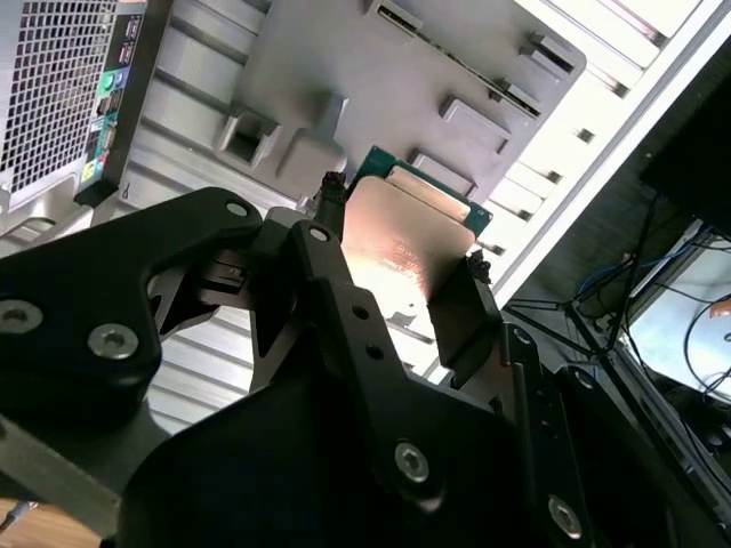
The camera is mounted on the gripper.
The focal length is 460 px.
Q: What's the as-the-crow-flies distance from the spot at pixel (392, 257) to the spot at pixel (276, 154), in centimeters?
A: 25.0 centimeters
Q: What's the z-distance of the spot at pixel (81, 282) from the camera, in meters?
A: 0.069 meters
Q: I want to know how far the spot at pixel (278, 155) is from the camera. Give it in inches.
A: 14.4 inches
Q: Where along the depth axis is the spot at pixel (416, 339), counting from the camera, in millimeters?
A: 472 millimeters
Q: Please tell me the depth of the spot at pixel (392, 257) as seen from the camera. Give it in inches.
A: 5.8 inches
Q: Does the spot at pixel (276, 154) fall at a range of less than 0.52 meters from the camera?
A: yes
